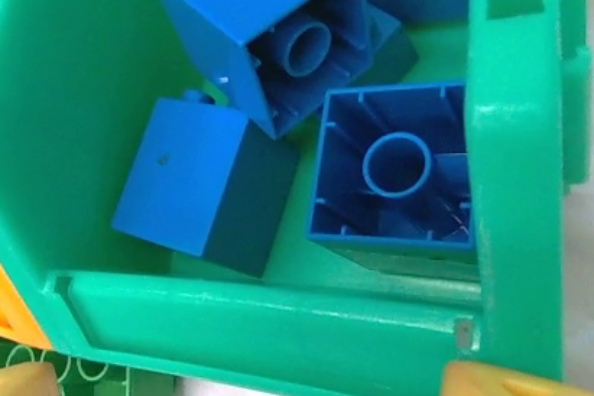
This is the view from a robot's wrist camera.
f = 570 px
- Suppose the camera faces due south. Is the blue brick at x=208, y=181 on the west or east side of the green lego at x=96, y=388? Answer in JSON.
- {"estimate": "west"}
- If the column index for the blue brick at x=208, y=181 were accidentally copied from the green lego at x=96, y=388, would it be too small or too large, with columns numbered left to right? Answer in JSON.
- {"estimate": "too small"}
